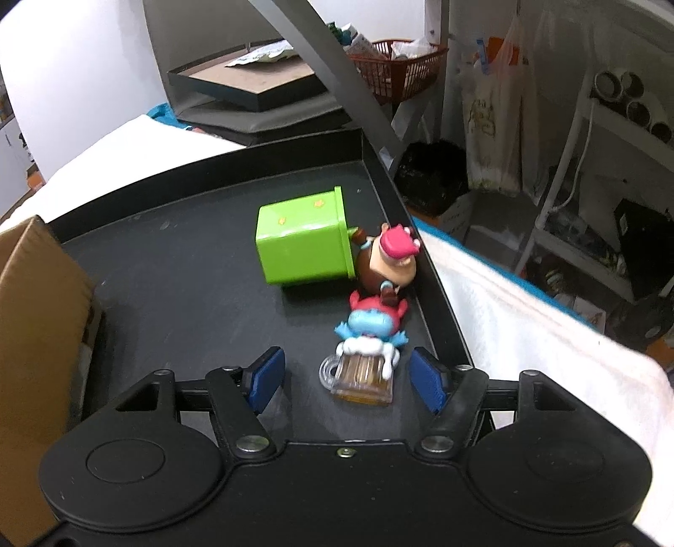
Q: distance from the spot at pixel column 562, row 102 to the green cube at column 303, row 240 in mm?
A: 602 mm.
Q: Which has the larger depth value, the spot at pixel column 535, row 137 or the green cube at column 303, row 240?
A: The spot at pixel column 535, row 137.
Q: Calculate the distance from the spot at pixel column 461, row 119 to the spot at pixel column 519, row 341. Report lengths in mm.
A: 630 mm.
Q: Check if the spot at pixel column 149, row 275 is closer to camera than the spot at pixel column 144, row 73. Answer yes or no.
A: Yes.
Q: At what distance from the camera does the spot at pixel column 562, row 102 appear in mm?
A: 426 mm.
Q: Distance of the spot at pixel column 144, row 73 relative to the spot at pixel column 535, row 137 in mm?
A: 1666 mm.
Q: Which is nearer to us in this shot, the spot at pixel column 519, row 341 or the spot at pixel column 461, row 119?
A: The spot at pixel column 519, row 341.
